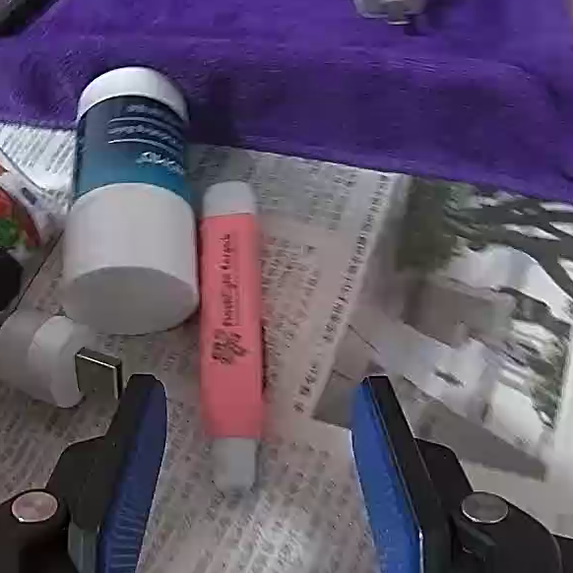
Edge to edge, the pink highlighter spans 15 millimetres.
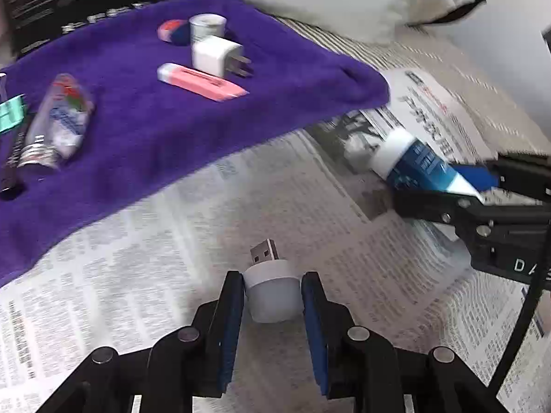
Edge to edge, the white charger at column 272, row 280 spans 22 millimetres.
